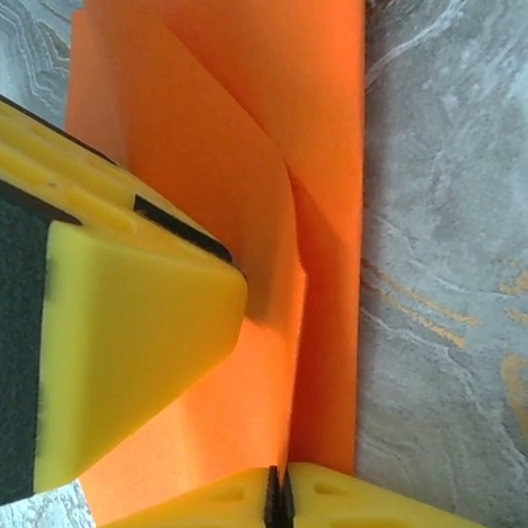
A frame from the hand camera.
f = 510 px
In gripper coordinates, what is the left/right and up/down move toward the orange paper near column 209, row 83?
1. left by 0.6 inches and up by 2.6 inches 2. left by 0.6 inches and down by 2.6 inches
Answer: 1
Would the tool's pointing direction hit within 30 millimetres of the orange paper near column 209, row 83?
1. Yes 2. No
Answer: 2
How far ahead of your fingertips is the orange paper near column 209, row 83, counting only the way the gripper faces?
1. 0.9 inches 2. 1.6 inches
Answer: 2
